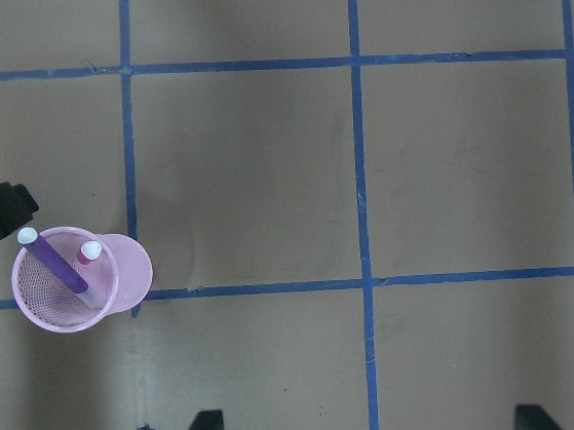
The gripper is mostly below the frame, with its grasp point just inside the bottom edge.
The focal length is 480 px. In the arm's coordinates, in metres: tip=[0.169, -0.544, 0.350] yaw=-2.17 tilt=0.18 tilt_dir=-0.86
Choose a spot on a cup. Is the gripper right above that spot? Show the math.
Cup: at (62, 298)
Where the gripper would land: (329, 319)
Gap right in the image ≈ -0.249 m
Gap up in the image ≈ 0.032 m
Image right, in the arm's axes = (cos(yaw), sin(yaw)) = (cos(-2.17), sin(-2.17)) = (-0.564, -0.826)
Image up, in the arm's axes = (-sin(yaw), cos(yaw)) = (0.826, -0.564)
Move = gap right × image right + gap up × image up = -0.249 × (-0.564, -0.826) + 0.032 × (0.826, -0.564) = (0.167, 0.188) m
Target = tip + move = (0.169, -0.544) + (0.167, 0.188) = (0.336, -0.356) m
Length of the move = √(0.167² + 0.188²) = 0.251 m
Lined up (within 0.02 m)? 0.251 ≥ 0.02, so no
